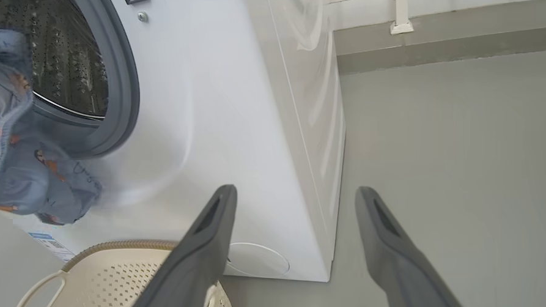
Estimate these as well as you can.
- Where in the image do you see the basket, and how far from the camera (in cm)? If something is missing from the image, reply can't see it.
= x=109, y=292, 53 centimetres
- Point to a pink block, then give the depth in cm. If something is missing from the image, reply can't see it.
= can't see it
